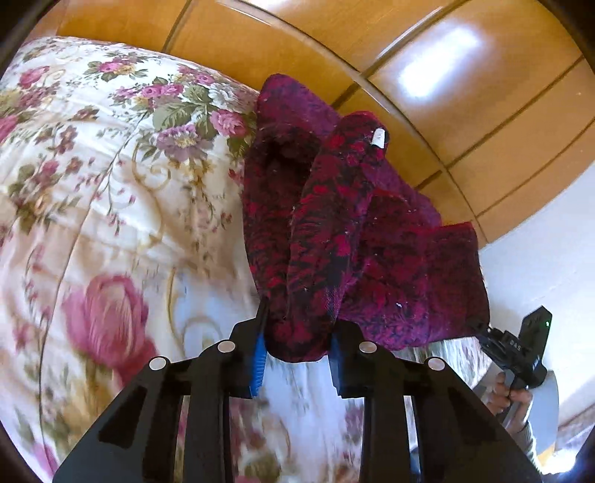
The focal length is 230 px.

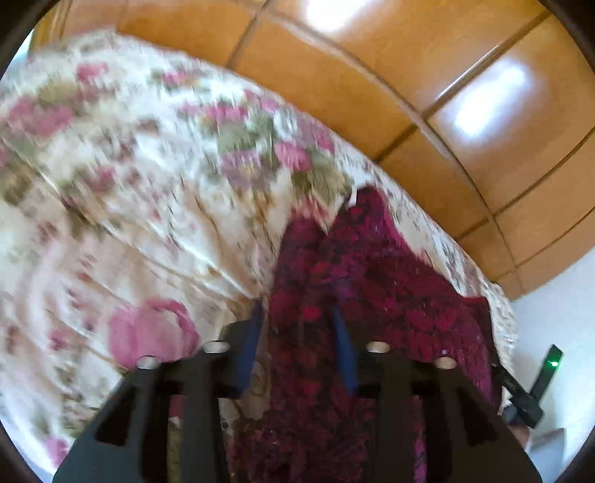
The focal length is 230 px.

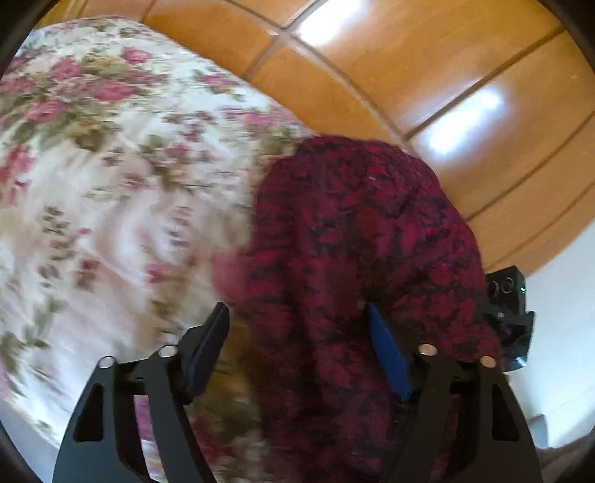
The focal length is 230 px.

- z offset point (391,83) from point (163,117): 22.3 cm
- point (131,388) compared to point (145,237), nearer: Point (131,388)
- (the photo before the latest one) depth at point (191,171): 17.7 cm
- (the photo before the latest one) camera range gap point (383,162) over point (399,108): 10.6 cm
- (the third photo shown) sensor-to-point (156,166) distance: 14.7 cm
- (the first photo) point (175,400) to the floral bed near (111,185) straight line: 15.5 cm
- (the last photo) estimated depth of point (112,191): 10.9 cm
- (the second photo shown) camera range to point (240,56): 34.0 cm
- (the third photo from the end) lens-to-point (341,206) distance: 10.4 cm
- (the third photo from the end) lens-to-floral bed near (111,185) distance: 12.5 cm
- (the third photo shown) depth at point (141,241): 11.3 cm
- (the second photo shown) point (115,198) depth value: 12.4 cm
